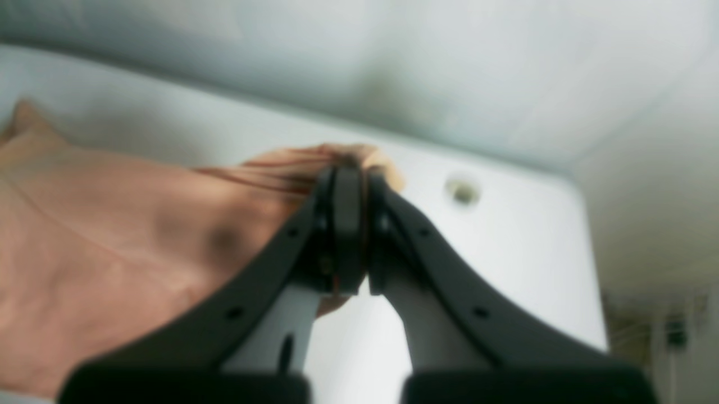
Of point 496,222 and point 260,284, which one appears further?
point 496,222

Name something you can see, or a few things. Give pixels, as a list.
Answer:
- shirt [141,242]

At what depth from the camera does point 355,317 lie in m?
0.373

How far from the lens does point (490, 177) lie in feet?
1.594

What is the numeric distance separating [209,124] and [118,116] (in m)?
0.122

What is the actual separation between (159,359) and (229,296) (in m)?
0.017

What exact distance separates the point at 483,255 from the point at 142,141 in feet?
1.624

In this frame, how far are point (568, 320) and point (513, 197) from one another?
0.599 feet

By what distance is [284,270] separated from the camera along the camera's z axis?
71mm

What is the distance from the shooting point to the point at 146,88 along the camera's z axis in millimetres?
456

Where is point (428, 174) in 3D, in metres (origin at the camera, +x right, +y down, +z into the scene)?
(0.105, -0.043, 0.472)

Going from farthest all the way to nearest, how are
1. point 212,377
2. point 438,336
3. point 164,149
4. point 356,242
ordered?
point 164,149 > point 356,242 > point 438,336 > point 212,377

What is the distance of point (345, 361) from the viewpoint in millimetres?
353

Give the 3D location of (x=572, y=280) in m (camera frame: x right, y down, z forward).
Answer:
(0.299, 0.110, 0.433)

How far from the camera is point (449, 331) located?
5.9cm

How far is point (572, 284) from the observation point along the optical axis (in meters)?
0.430

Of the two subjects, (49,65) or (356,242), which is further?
(49,65)

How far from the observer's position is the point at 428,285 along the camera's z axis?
6.7cm
